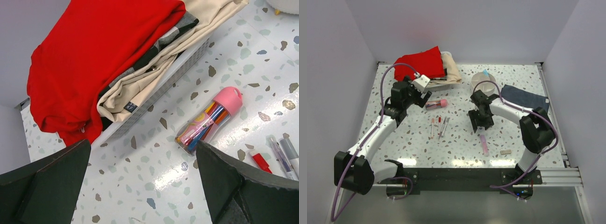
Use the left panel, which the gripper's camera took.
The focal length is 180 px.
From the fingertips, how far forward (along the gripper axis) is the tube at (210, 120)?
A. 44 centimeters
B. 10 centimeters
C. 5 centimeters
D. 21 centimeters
B. 10 centimeters
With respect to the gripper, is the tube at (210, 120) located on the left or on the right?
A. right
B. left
A. right
